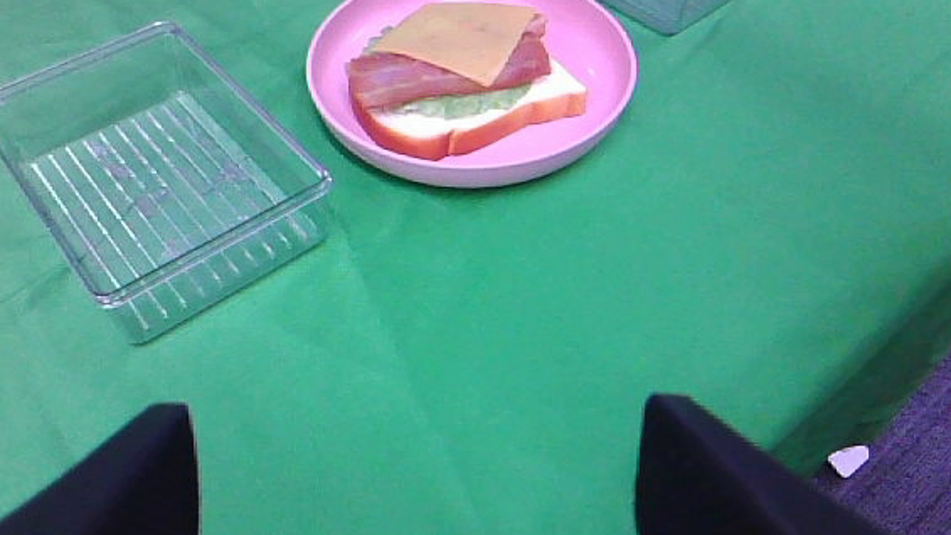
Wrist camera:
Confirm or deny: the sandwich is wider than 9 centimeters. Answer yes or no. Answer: yes
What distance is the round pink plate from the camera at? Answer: ~56.7 centimeters
